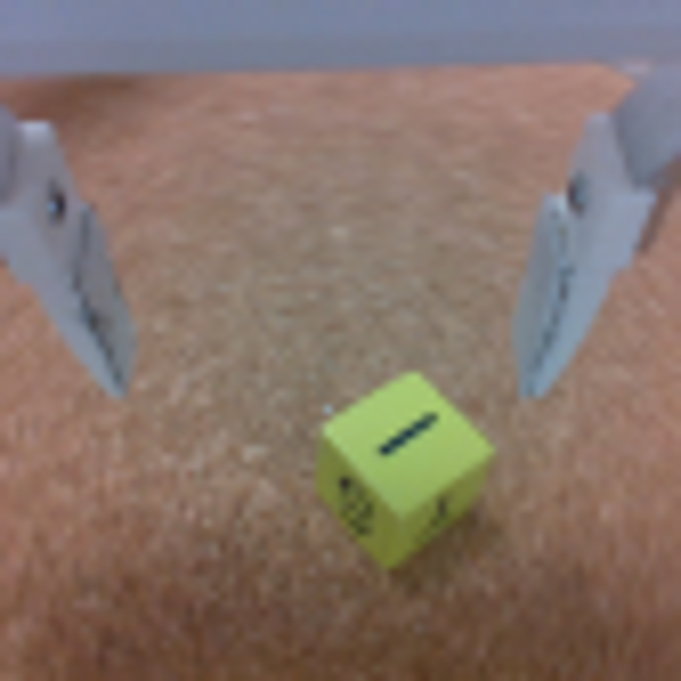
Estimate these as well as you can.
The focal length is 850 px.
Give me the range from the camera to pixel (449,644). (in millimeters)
About 232 millimeters from the camera.
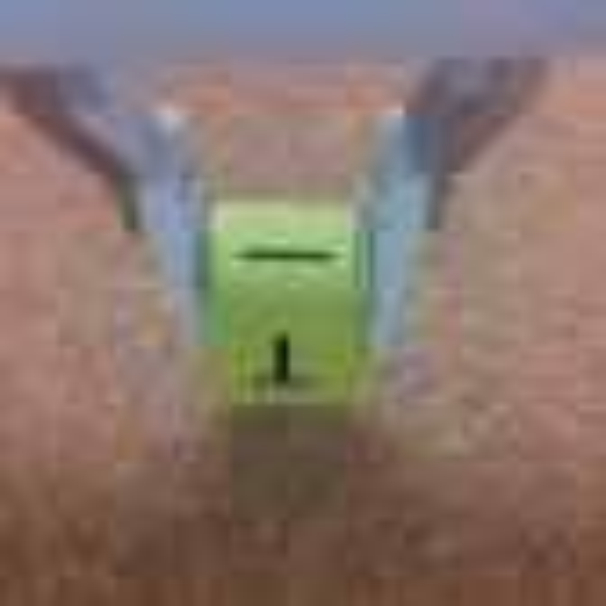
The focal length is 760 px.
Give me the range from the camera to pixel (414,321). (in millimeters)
About 244 millimeters from the camera.
